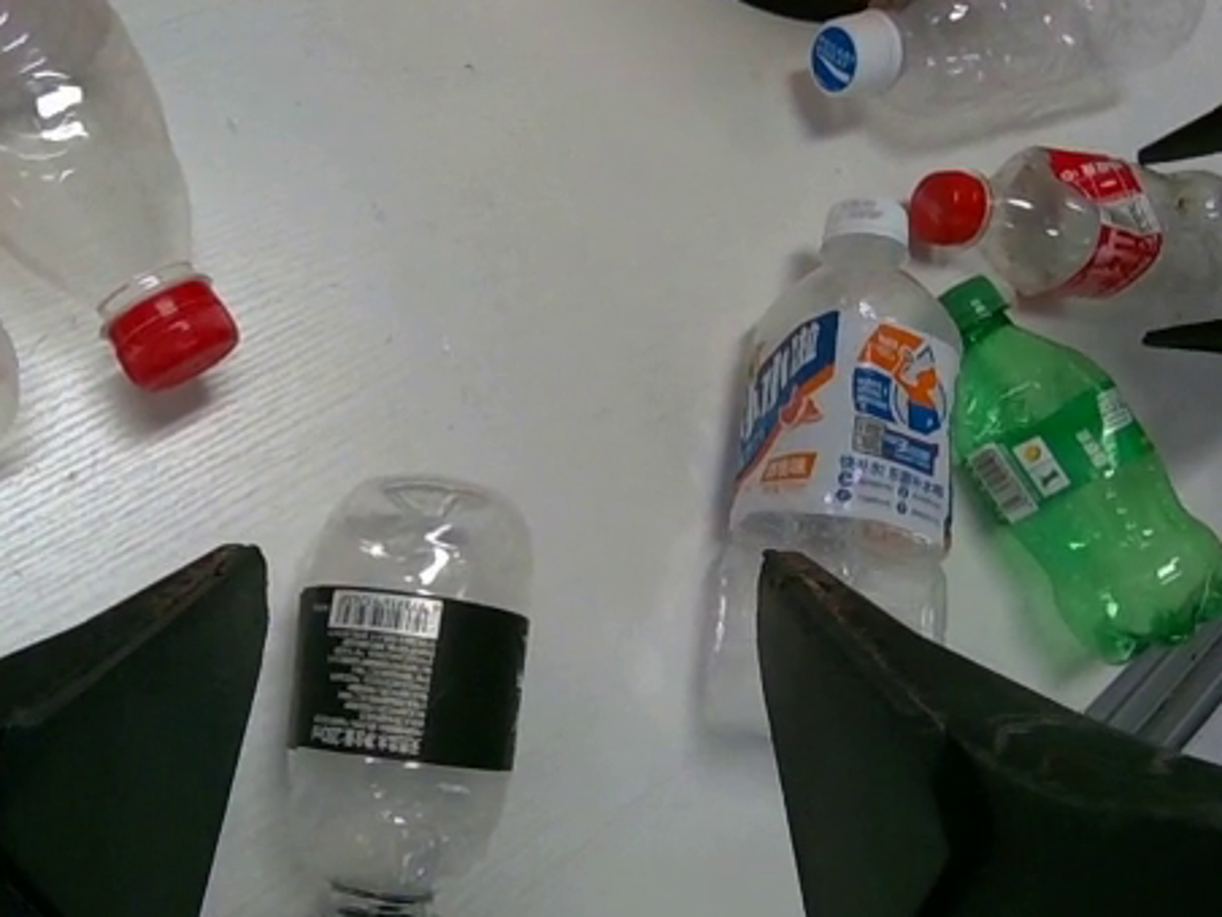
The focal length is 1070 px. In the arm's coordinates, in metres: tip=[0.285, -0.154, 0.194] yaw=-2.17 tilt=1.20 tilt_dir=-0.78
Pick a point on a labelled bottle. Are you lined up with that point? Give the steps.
Labelled bottle: at (412, 645)
Spot straight below the gripper: (287, 653)
Error right in the picture ~ 0.028 m
Error up in the picture ~ 0.002 m
Picture right, in the arm's axes = (cos(yaw), sin(yaw)) = (cos(-2.17), sin(-2.17)) = (-0.564, -0.826)
Picture up, in the arm's axes = (-sin(yaw), cos(yaw)) = (0.826, -0.564)
Move = error right * picture right + error up * picture up = 0.028 * (-0.564, -0.826) + 0.002 * (0.826, -0.564) = (-0.014, -0.024) m
Target = tip + move = (0.285, -0.154) + (-0.014, -0.024) = (0.271, -0.178) m
Length of the move = sqrt((-0.014)**2 + (-0.024)**2) = 0.028 m
Lined up (within 0.02 m)? 0.028 >= 0.02, so no
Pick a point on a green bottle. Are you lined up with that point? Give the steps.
Green bottle: at (1055, 450)
Spot straight below the gripper: (287, 653)
Error right in the picture ~ 0.280 m
Error up in the picture ~ 0.086 m
Picture right, in the arm's axes = (cos(yaw), sin(yaw)) = (cos(-2.17), sin(-2.17)) = (-0.564, -0.826)
Picture up, in the arm's axes = (-sin(yaw), cos(yaw)) = (0.826, -0.564)
Move = error right * picture right + error up * picture up = 0.280 * (-0.564, -0.826) + 0.086 * (0.826, -0.564) = (-0.087, -0.280) m
Target = tip + move = (0.285, -0.154) + (-0.087, -0.280) = (0.198, -0.434) m
Length of the move = sqrt((-0.087)**2 + (-0.280)**2) = 0.293 m
Lined up (within 0.02 m)? 0.293 >= 0.02, so no
